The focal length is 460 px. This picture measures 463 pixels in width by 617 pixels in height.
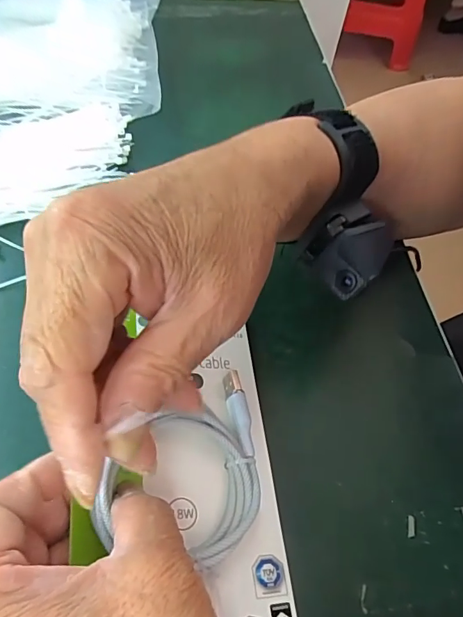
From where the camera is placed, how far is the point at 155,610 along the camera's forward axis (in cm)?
12.9

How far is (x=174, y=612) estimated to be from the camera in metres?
0.130

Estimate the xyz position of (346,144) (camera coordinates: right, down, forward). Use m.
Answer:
(0.053, -0.075, 0.226)

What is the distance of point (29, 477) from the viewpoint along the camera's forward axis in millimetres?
170

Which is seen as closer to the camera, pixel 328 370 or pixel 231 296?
pixel 231 296

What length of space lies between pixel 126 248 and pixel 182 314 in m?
0.030

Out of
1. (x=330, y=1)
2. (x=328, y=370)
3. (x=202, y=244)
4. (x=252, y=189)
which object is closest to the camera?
(x=202, y=244)

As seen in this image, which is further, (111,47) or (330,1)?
(330,1)

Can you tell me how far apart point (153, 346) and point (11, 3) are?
1.400ft

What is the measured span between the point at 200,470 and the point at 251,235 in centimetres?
12.5

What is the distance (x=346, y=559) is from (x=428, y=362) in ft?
0.412

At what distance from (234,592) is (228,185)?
17.5 centimetres

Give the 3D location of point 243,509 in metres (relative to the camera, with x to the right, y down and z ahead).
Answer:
(0.005, 0.094, 0.205)

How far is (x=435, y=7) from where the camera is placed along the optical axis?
1.785 m

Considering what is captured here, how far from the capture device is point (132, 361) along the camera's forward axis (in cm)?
15.4

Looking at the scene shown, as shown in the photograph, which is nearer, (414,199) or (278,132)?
(278,132)

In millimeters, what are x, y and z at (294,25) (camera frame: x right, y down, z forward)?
(60, -272, 483)

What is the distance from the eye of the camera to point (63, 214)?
0.452 feet

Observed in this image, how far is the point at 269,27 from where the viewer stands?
1.552 ft

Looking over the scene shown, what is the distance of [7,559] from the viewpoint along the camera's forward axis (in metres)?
0.138

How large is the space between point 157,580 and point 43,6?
475mm

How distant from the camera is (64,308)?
5.22 inches

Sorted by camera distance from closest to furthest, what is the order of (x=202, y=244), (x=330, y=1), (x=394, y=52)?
(x=202, y=244), (x=330, y=1), (x=394, y=52)
